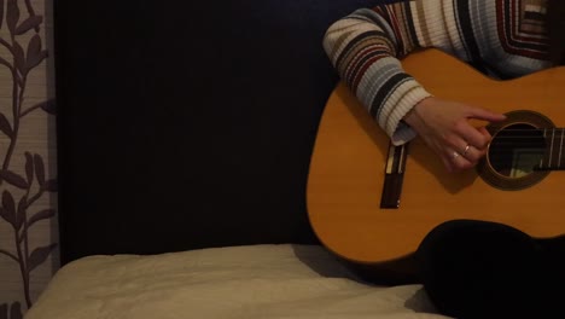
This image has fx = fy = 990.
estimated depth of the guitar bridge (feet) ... 4.9
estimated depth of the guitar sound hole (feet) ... 4.7
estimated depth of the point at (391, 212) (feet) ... 4.8
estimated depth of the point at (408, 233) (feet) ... 4.7
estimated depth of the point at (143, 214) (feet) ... 5.6
